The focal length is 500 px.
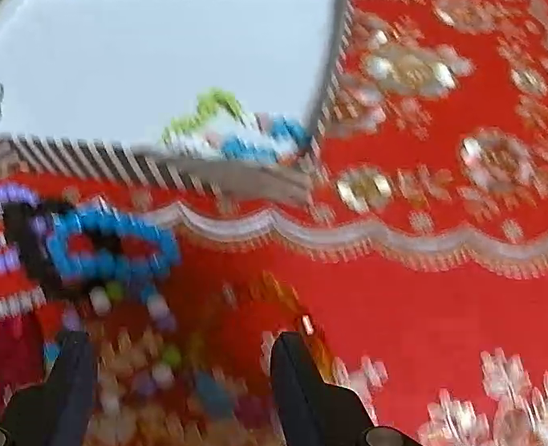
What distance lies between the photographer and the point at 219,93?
29.2 cm

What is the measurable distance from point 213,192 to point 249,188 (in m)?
0.026

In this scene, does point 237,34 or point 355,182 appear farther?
point 237,34

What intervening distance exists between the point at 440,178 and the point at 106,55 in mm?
253

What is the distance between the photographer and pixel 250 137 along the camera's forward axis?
282mm

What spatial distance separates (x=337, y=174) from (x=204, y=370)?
0.125 meters

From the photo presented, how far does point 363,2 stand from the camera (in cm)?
35.5

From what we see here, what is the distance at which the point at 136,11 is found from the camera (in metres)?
0.372

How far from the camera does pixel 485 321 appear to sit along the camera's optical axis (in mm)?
218

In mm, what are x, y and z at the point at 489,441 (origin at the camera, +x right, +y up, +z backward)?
(98, -93, -188)

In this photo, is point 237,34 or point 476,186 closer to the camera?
point 476,186

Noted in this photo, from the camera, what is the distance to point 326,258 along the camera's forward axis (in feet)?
0.798

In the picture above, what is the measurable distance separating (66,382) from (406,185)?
0.213 m

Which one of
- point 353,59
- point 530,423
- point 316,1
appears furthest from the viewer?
point 316,1

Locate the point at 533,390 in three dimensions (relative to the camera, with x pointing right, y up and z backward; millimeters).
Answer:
(123, -75, -198)

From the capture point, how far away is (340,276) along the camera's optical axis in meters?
0.237

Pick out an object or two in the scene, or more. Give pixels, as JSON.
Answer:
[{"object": "blurred multicoloured bracelet", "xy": [172, 378]}]

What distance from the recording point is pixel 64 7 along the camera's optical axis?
395mm
